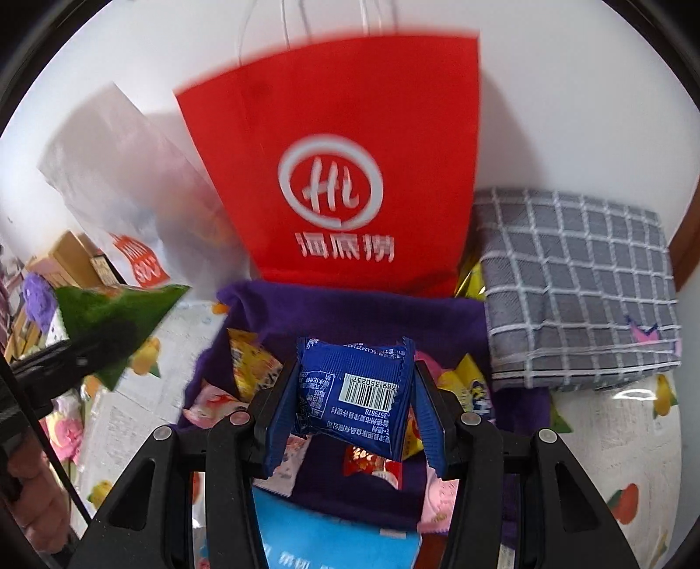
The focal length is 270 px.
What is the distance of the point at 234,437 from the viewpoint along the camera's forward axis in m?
0.07

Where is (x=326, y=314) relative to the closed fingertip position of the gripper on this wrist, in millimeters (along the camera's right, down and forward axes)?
(-33, -19, 166)

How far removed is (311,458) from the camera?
0.21 m

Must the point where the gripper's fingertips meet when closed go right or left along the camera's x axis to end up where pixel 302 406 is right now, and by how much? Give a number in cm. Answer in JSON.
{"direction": "left", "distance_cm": 2.3}

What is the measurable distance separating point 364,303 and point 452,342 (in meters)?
0.10

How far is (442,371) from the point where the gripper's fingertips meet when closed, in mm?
97

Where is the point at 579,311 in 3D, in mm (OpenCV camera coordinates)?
(227, 14, 203)

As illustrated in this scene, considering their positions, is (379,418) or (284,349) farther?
(284,349)

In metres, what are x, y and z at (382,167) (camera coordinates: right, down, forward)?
(0.019, -0.093, 0.176)

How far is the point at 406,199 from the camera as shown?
7.67 inches

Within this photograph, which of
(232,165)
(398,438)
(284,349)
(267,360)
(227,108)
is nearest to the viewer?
(398,438)

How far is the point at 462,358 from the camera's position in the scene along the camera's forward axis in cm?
24.6

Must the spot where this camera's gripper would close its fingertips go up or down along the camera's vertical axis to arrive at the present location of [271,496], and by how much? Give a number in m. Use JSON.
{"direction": "down", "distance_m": 0.109}

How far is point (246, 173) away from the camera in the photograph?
0.20 meters

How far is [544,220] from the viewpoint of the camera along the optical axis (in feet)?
0.82

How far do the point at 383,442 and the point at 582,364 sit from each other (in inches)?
8.45

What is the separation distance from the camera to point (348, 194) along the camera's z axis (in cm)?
19.9

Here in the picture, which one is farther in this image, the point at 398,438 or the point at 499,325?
the point at 499,325

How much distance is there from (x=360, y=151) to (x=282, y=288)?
0.18m

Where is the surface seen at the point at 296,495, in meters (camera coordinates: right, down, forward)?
(-0.045, 0.149, 0.161)

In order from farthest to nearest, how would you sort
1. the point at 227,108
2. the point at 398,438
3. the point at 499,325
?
the point at 499,325 → the point at 227,108 → the point at 398,438

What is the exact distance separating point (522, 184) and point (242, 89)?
0.31 meters

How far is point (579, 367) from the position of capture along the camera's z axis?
17.7 cm

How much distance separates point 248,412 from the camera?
0.265 feet

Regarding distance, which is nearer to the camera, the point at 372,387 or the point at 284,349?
the point at 372,387

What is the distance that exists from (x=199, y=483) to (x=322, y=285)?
0.26m

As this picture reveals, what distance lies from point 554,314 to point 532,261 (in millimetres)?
62
